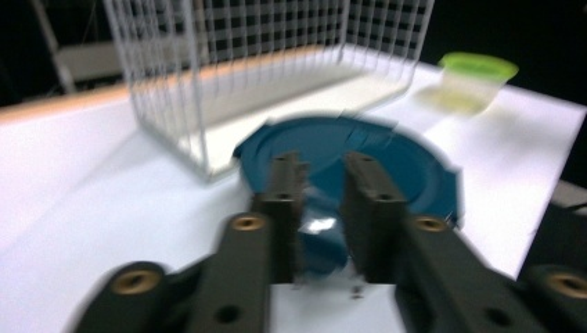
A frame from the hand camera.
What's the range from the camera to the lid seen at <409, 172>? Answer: 8.2in
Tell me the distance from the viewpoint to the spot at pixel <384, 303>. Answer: 7.8in
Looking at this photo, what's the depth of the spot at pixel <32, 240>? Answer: 8.8in
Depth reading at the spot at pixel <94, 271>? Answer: 8.1in
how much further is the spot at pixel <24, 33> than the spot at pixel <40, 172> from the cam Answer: 42.4in
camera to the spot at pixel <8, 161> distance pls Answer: 11.7in
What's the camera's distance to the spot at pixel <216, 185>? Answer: 11.4in
